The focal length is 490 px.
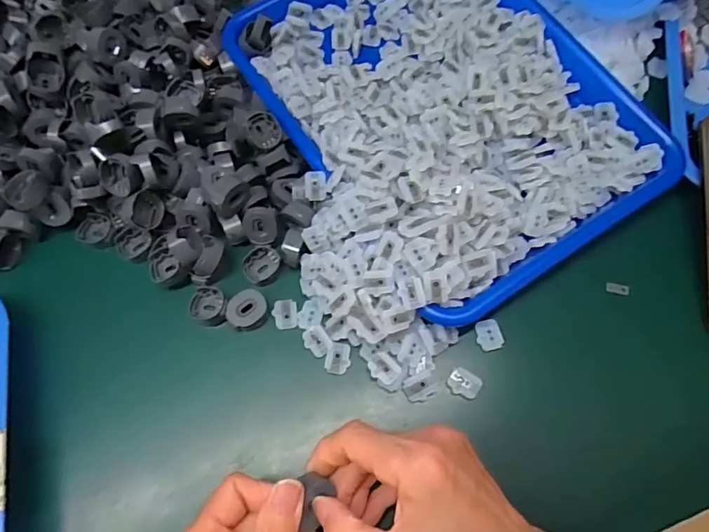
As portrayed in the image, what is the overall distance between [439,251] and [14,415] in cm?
29.0

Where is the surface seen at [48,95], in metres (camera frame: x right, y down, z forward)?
(-0.238, -0.132, 0.386)

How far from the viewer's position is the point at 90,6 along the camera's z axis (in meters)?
0.430

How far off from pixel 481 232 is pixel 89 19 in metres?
0.377

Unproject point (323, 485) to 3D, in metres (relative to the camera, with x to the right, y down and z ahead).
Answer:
(-0.017, 0.121, 0.273)

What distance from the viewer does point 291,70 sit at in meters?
0.417

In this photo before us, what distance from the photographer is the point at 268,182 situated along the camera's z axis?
0.385 m

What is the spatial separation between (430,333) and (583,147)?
0.200 meters

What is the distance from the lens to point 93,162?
0.349 m

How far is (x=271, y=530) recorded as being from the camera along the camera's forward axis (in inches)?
9.66

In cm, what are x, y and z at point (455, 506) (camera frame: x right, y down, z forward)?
(4.7, 11.2, 23.0)

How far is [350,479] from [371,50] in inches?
13.86

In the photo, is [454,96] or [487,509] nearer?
[487,509]

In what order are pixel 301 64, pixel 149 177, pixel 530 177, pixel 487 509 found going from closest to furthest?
pixel 487 509 → pixel 149 177 → pixel 530 177 → pixel 301 64

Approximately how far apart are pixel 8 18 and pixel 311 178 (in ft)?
0.995

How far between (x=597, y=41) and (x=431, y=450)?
0.387 metres

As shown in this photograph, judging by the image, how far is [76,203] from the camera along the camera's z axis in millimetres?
370

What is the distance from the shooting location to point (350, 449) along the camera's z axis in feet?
0.836

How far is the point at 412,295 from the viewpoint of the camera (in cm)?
32.9

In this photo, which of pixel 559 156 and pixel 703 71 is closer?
pixel 559 156

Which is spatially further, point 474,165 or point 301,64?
point 301,64

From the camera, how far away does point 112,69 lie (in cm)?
39.1

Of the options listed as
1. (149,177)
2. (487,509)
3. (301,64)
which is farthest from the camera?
(301,64)
